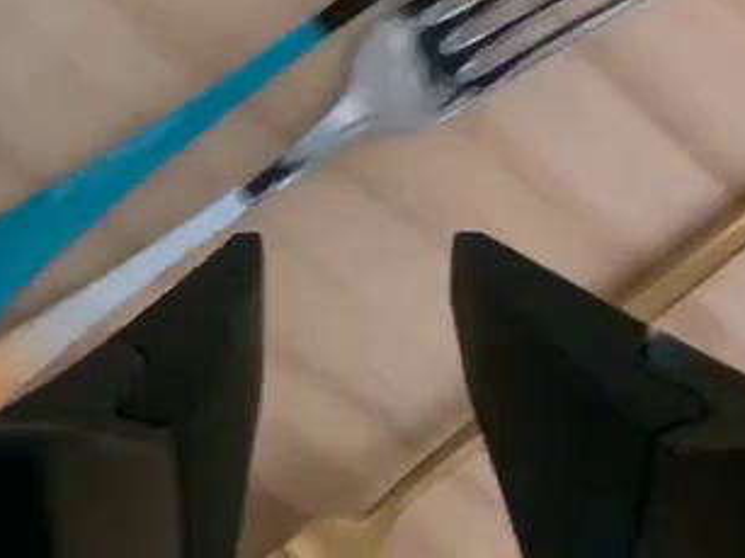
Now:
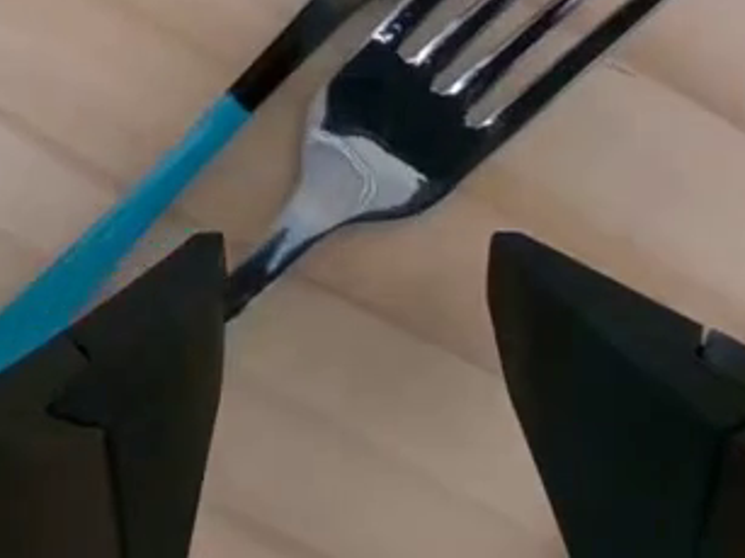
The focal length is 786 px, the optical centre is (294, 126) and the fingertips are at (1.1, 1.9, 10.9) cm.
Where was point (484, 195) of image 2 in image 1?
[464, 127]
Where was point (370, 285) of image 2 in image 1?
[375, 178]
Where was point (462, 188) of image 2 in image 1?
[450, 120]
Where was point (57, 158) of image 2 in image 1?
[158, 50]
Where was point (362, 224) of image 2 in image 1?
[377, 136]
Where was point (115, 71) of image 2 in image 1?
out of view
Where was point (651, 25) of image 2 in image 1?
[601, 29]
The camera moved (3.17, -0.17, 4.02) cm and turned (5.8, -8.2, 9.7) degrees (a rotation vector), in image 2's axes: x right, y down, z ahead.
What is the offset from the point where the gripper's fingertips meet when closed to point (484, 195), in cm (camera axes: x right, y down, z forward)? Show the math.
Same point in image 1: (464, 127)
Lens distortion: small
With the camera's turn undone = (464, 127) rotated by (-5.8, 8.2, -9.7) degrees = (591, 168)
Shift in x = 591 - 484 = 107 px
Pixels from centre = 591 - 294 = 297 px
Depth = (focal length · move right - pixels from centre · move ahead) / shift = (786 · 3.17 - 297 · 4.02) / 107 = (2491.62 - 1193.94) / 107 = 1297.68 / 107 = 12.1 cm
Right of the camera = (x - centre x) · depth / focal length = (484 - 294) · 12.1 / 786 = 2.9 cm
Down from the camera = (y - centre y) · depth / focal length = (195 - 126) · 12.1 / 786 = 1.1 cm
From the fingertips = (right, down, depth) - fingertips = (2.9, 1.1, 12.1) - (1.1, 1.9, 10.9) = (1.8, -0.8, 1.2) cm
Between the fingers? maybe
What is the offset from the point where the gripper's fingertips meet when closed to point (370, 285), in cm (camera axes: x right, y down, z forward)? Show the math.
Same point in image 1: (375, 178)
Lens distortion: small
With the camera's turn undone = (375, 178) rotated by (-5.8, 8.2, -9.7) degrees = (507, 236)
Shift in x = 507 - 370 = 137 px
Pixels from centre = 507 - 294 = 213 px
Depth = (focal length · move right - pixels from centre · move ahead) / shift = (786 · 3.17 - 213 · 4.02) / 137 = (2491.62 - 856.26) / 137 = 1635.36 / 137 = 11.9 cm
Right of the camera = (x - centre x) · depth / focal length = (370 - 294) · 11.9 / 786 = 1.2 cm
Down from the camera = (y - centre y) · depth / focal length = (285 - 126) · 11.9 / 786 = 2.4 cm
From the fingertips = (right, down, depth) - fingertips = (1.2, 2.4, 11.9) - (1.1, 1.9, 10.9) = (0.1, 0.5, 1.0) cm
Between the fingers? maybe
